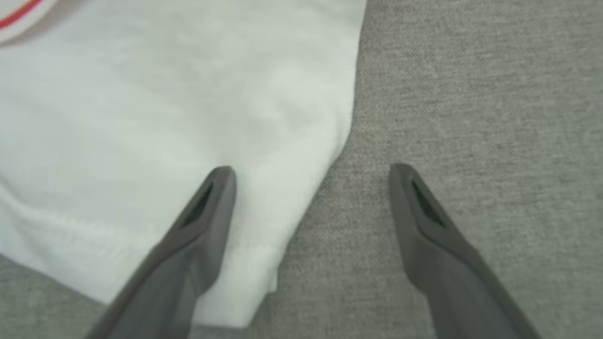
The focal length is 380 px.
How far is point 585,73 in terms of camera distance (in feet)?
0.37

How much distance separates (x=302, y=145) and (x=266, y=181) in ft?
0.04

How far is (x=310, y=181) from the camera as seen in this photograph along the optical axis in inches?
4.04

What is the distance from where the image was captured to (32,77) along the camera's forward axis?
10.5 centimetres

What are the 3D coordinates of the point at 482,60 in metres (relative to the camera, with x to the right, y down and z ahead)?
(0.056, -0.034, 0.117)

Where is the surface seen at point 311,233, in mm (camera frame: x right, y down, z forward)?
(3, 17, 103)

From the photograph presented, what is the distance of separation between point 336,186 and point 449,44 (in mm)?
59

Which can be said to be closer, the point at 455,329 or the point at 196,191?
the point at 455,329

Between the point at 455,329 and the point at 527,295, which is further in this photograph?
the point at 527,295

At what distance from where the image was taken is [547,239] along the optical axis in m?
0.10

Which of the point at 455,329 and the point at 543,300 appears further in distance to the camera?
the point at 543,300

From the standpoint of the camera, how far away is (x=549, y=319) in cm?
9.3

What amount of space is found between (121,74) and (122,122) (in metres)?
0.01

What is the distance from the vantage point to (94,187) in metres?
0.10

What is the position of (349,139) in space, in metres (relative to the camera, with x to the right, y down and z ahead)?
(0.014, -0.009, 0.111)

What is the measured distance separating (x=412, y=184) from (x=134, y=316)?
6.6cm

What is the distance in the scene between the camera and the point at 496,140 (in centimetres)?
10.8

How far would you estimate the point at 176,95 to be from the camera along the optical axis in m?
0.11

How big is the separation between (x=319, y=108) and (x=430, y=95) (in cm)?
3.4

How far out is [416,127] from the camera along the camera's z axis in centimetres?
11.0

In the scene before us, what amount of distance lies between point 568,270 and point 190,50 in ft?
0.38
